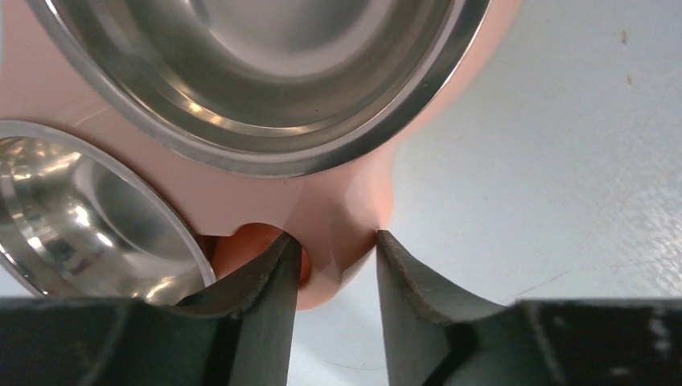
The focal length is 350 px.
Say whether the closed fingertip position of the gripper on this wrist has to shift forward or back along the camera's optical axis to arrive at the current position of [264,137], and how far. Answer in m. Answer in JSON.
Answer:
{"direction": "back", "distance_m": 0.024}

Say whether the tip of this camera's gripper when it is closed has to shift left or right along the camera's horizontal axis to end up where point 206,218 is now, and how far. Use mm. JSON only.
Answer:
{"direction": "left", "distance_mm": 54}

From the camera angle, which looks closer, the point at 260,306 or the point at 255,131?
the point at 260,306

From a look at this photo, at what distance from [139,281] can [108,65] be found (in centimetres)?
13.4

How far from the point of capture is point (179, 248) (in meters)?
0.192

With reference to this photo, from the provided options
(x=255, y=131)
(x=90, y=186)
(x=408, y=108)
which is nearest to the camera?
(x=408, y=108)

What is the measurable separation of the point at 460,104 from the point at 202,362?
12.6cm

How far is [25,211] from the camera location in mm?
178

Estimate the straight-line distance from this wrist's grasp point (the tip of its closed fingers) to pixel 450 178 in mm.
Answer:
57

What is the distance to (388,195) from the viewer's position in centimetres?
16.3

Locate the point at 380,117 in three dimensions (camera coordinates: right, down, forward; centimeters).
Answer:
(1.2, -2.4, 10.9)

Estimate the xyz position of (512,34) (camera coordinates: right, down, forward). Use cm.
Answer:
(6.0, -5.7, 12.2)

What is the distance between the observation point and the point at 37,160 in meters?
0.166

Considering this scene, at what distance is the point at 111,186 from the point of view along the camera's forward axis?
0.187 meters

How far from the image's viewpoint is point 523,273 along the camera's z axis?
172mm

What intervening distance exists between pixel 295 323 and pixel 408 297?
178 millimetres

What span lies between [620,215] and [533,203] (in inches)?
1.36

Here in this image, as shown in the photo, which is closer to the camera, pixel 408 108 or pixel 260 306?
pixel 260 306

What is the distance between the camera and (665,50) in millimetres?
114

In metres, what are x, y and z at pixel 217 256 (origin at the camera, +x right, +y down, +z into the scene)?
(-0.056, 0.028, 0.153)

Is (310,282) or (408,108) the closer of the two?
(408,108)

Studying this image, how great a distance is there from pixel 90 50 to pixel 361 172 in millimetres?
102

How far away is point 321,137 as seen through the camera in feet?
0.388

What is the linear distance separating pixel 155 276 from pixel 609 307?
0.220m

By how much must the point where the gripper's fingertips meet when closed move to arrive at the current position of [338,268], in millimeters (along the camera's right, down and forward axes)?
(0, 14, 0)

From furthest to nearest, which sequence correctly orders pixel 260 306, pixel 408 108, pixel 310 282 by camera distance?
pixel 310 282
pixel 408 108
pixel 260 306

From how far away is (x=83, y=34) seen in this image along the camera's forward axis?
114 millimetres
